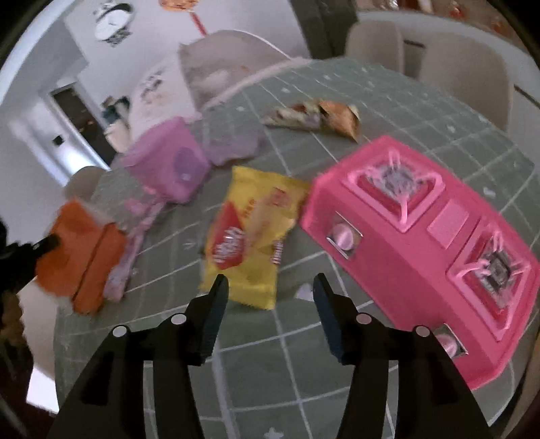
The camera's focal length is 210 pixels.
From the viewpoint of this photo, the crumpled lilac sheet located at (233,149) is 0.280 meters away.
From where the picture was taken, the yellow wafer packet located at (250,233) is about 0.161 meters away.
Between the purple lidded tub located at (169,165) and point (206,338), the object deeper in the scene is the purple lidded tub located at (169,165).
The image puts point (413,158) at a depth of 0.118 meters.
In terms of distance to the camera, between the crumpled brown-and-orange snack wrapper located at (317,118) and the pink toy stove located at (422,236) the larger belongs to the crumpled brown-and-orange snack wrapper.
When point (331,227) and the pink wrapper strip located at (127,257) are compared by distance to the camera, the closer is point (331,227).
